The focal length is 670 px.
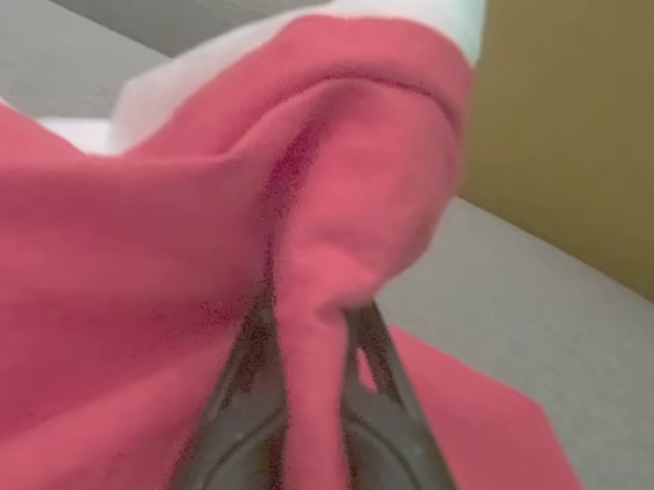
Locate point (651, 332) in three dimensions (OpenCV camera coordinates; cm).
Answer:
(20.0, 5.4, 41.8)

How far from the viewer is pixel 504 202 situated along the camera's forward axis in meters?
0.472

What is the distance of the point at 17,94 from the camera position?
270mm

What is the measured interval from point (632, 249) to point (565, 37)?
0.174 meters

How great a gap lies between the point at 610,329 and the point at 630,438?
8.4cm

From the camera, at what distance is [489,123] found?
43.6 centimetres

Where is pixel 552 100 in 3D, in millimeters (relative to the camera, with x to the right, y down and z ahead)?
(138, -89, 419)

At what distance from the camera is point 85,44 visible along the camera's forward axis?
32.4 centimetres

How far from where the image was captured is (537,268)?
0.394 metres

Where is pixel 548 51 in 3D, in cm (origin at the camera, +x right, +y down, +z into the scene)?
(13.0, -11.4, 40.1)

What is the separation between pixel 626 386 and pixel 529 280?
0.073m

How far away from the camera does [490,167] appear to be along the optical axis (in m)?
0.457

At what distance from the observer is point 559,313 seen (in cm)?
36.7

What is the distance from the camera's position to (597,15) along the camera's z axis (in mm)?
382

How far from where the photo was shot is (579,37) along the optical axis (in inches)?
15.44
